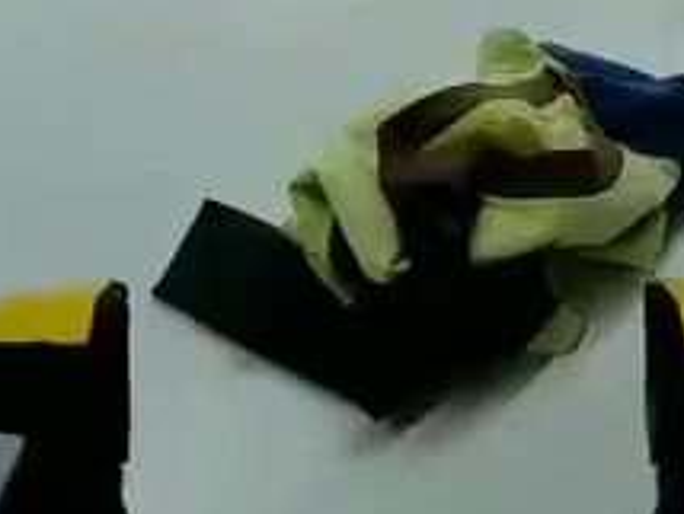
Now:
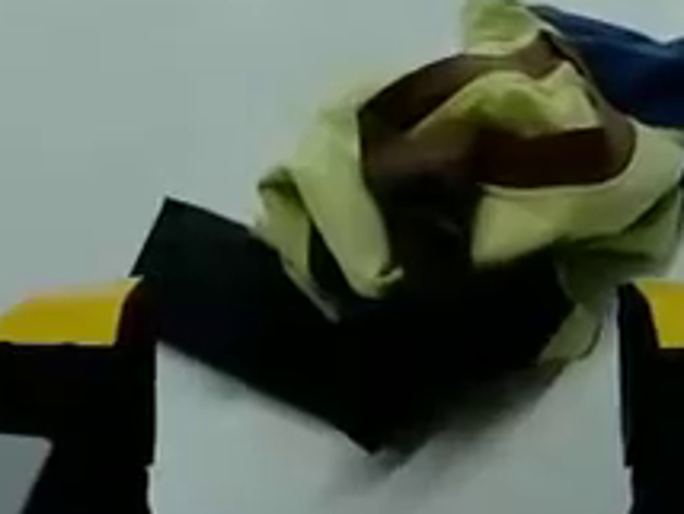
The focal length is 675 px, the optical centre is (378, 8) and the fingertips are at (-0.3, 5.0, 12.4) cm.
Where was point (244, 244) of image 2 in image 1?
[272, 240]
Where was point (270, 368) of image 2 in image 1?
[289, 347]
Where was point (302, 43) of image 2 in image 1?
[331, 69]
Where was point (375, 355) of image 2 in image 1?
[383, 338]
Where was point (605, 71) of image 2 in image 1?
[601, 103]
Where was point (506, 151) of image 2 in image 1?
[504, 167]
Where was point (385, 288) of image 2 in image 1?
[394, 276]
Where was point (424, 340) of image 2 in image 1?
[427, 325]
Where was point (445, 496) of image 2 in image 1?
[444, 466]
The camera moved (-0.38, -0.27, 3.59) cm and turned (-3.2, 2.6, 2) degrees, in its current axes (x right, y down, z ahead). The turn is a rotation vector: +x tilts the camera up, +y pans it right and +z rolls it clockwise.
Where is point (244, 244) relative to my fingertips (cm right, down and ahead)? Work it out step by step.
Match in image 1: (272, 240)
Lens distortion: large, but it mostly cancels out here
With the camera's turn undone = (272, 240) rotated by (3.2, -2.6, -2) degrees = (250, 204)
Parallax in y = 204 - 244 = -40 px
Pixels from centre = 204 - 8 = 196 px
Depth = (focal length * move down - pixels from centre * move ahead) / parallax = (675 * (-0.27) - 196 * 3.59) / (-40) = (-182.25 - 703.64) / (-40) = -885.89 / (-40) = 22.1 cm
Right of the camera ~ -4.7 cm
Down from the camera ~ 8.2 cm
Offset = (right, down, depth) - fingertips = (-4.7, 8.2, 22.1) - (-0.3, 5.0, 12.4) = (-4.4, 3.2, 9.7) cm
Between the fingers? no
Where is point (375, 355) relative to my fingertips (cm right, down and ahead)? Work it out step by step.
Match in image 1: (383, 338)
Lens distortion: large, but it mostly cancels out here
With the camera's turn undone = (383, 338) rotated by (3.2, -2.6, -2) degrees = (363, 293)
Parallax in y = 293 - 355 = -62 px
Pixels from centre = 293 - 8 = 285 px
Depth = (focal length * move down - pixels from centre * move ahead) / parallax = (675 * (-0.27) - 285 * 3.59) / (-62) = (-182.25 - 1023.15) / (-62) = -1205.4 / (-62) = 19.4 cm
Right of the camera ~ -0.1 cm
Down from the camera ~ 11.1 cm
Offset = (right, down, depth) - fingertips = (-0.1, 11.1, 19.4) - (-0.3, 5.0, 12.4) = (0.2, 6.1, 7.0) cm
Between the fingers? no
